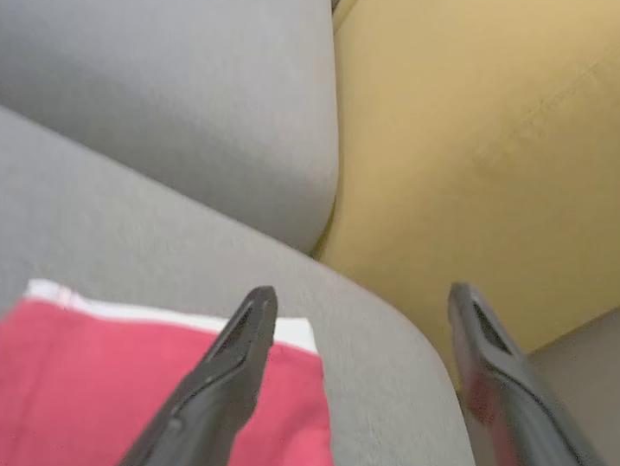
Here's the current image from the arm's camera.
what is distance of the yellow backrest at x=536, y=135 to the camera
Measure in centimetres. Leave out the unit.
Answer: 34.8
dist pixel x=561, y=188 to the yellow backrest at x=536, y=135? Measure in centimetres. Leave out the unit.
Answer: 5.5
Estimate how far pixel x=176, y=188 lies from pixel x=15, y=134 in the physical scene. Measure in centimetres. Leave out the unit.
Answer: 16.7
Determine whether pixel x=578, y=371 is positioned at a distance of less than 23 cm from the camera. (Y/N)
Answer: N.
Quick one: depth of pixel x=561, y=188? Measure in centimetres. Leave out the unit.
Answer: 36.1
